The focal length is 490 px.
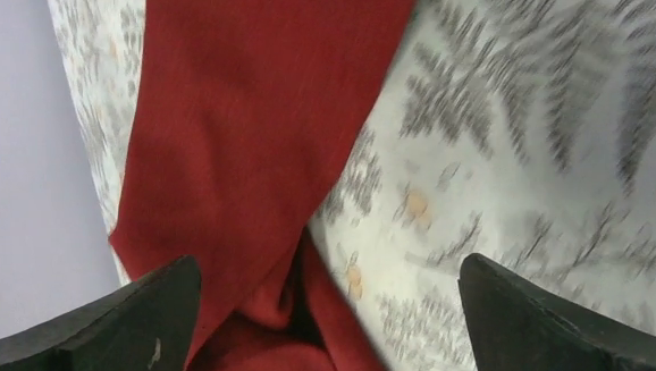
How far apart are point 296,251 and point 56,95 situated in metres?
0.568

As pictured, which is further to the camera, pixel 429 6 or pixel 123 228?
pixel 123 228

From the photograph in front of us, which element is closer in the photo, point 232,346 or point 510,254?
point 510,254

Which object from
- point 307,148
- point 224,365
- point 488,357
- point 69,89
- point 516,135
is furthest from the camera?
point 69,89

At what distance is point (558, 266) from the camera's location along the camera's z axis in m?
0.149

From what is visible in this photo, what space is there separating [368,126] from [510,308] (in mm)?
115

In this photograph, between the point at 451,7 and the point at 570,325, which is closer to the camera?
the point at 570,325

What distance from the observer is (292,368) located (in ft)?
0.899

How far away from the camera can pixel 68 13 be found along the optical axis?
1.811 feet

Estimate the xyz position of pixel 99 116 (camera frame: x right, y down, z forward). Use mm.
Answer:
(-252, -76, 544)

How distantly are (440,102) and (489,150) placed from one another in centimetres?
2.5

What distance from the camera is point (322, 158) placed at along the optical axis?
0.224 meters

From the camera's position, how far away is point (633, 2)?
0.391ft

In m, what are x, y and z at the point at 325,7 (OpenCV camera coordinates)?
(-0.001, -0.069, 0.193)

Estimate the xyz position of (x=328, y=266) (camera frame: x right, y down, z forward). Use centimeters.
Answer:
(0.0, 4.2, 25.1)

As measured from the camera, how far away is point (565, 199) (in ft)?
0.470

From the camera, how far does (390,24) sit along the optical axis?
17.7 centimetres

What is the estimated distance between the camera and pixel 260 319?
0.253 meters

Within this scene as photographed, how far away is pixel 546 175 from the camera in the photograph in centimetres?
14.6

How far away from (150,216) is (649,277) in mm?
215

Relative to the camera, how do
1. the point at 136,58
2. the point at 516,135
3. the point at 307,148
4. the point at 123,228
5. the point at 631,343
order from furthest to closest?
1. the point at 136,58
2. the point at 123,228
3. the point at 307,148
4. the point at 516,135
5. the point at 631,343

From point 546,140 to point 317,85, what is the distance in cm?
10.2

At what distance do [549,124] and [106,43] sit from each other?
1.435 feet
